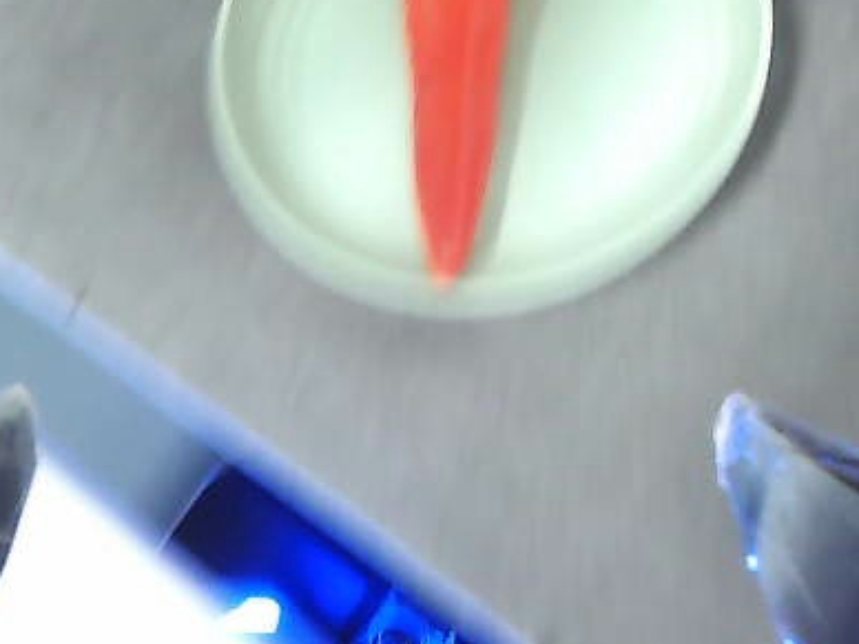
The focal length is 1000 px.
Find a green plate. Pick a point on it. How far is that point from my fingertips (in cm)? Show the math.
Where the fingertips would meet: at (384, 423), depth ≈ 13.4 cm
Green plate: at (640, 7), depth ≈ 37.0 cm
Ahead = object depth − fingertip depth = 37.0 − 13.4 = 23.6 cm
Right of the fingertips ≈ 9.5 cm
Down from the fingertips ≈ -10.9 cm
Total distance = √(ahead² + right² + down²) = √(23.6² + 9.5² + (-10.9)²) = 27.7 cm
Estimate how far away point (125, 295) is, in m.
0.391
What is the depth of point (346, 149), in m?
0.383
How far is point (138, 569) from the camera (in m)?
0.362
